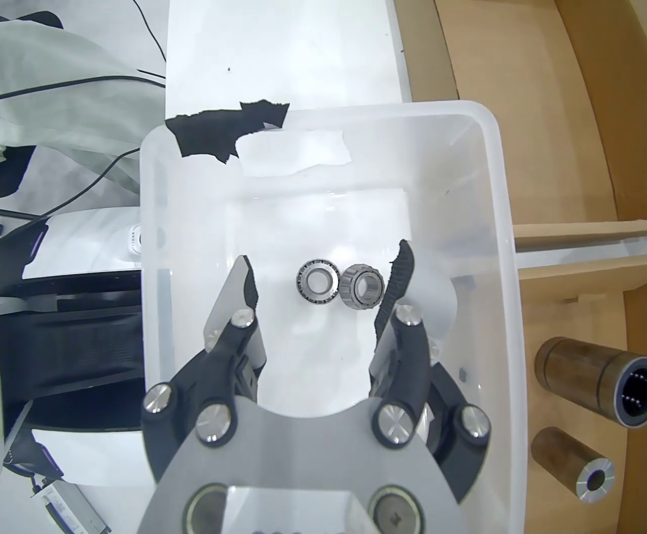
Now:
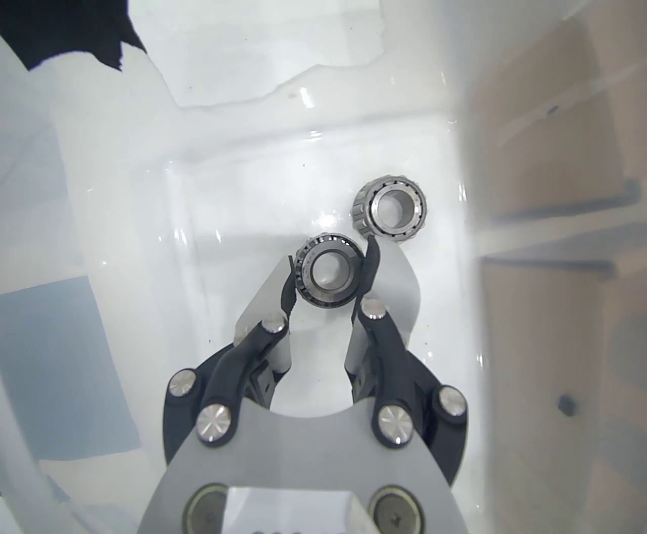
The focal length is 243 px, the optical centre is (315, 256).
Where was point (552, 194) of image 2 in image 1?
[444, 238]
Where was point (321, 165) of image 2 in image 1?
[322, 213]
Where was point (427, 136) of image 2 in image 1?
[389, 201]
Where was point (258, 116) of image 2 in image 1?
[287, 182]
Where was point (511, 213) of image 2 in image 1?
[431, 249]
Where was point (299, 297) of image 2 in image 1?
[300, 294]
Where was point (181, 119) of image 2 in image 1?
[241, 180]
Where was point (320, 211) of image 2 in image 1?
[319, 241]
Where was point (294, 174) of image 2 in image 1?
[305, 217]
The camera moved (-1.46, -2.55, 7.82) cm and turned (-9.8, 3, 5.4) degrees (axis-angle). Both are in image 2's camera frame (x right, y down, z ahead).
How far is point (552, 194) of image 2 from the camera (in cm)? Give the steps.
Same point in image 1: (444, 238)
Lens distortion: too large to triangulate
Depth by eye ≈ 8.9 cm
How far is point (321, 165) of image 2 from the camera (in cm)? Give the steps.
Same point in image 1: (322, 213)
Lens distortion: small
Without the rotation = (322, 213) rotated by (9.8, -3, -5.4) degrees = (303, 168)
Parallax in x = 303 − 321 = -18 px
Pixels from centre = 303 − 315 = -12 px
Depth = (focal length × move right − pixels from centre × move ahead) ÷ parallax = (243 × (-1.46) − (-12) × 7.82) ÷ (-18) = (-354.78 − (-93.84)) ÷ (-18) = -260.94 ÷ (-18) = 14.5 cm
